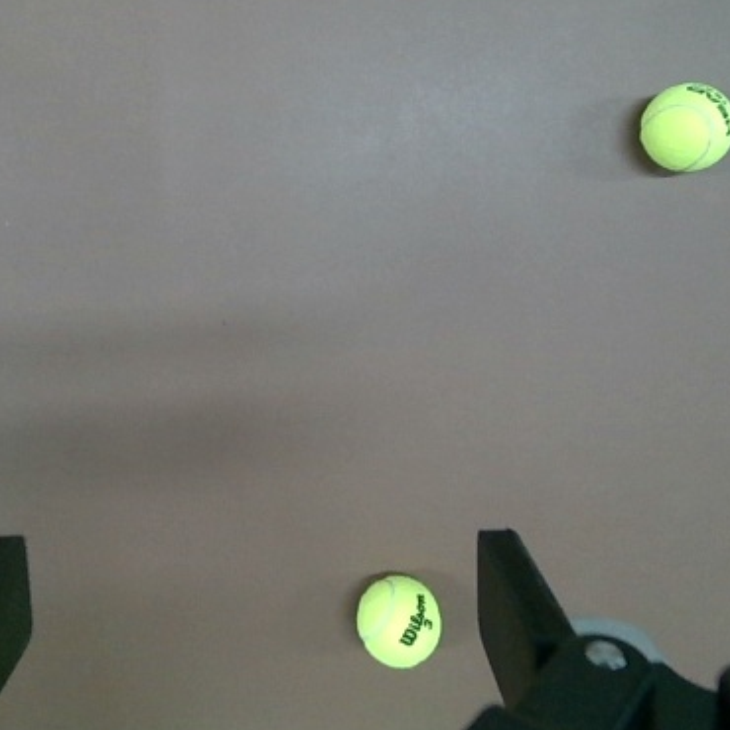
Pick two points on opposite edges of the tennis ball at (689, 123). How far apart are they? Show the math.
Real size ≈ 6.5 cm
Edges: (689, 83), (689, 170)
Apparent size = 170 − 83 = 87 px
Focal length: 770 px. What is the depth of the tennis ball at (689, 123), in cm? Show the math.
Depth = focal length × real size ÷ apparent size = 770 × 6.5 ÷ 87 = 57.5 cm
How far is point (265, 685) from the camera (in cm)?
66.4
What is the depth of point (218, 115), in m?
0.624
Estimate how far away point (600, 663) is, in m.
0.102
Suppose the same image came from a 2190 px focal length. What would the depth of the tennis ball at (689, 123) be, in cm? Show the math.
Depth = focal length × real size ÷ apparent size = 2190 × 6.5 ÷ 87 = 163.6 cm
